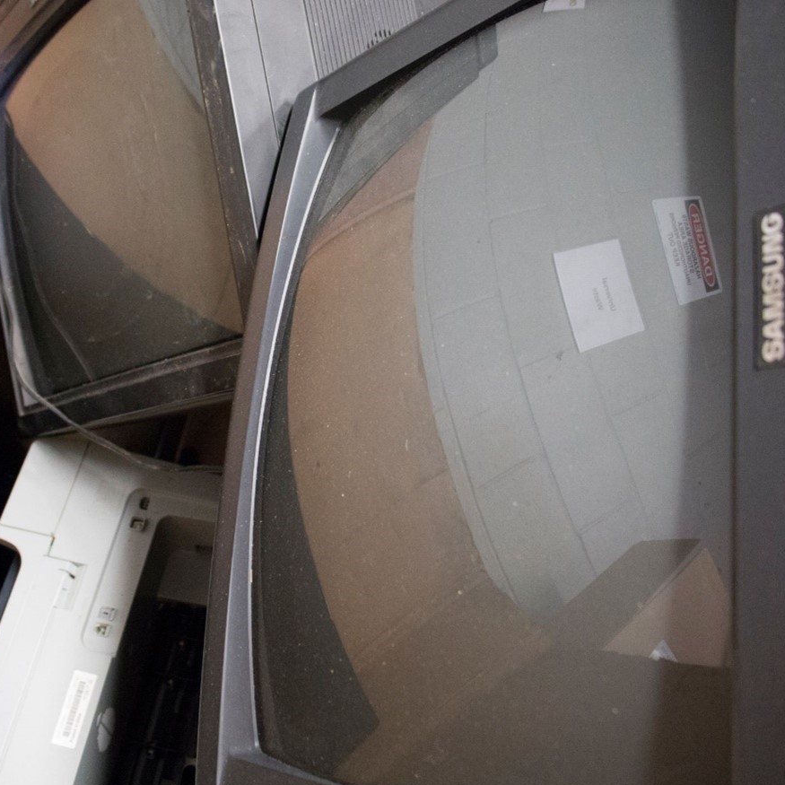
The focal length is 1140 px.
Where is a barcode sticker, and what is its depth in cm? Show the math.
Pixel: (74, 710)
Edge pixels: (63, 745), (86, 673)
Span in pixels = sqrt((86 - 63)^2 + (745 - 673)^2) = 76 px
Actual span: about 4.8 cm
Distance from the camera = focal length * actual span / span in pixels = 1140 * 4.8 / 76 = 72.0 cm
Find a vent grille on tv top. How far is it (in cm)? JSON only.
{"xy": [353, 5], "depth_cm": 67.4}
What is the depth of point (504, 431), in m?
0.483
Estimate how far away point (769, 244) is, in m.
0.410
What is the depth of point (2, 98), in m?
0.835
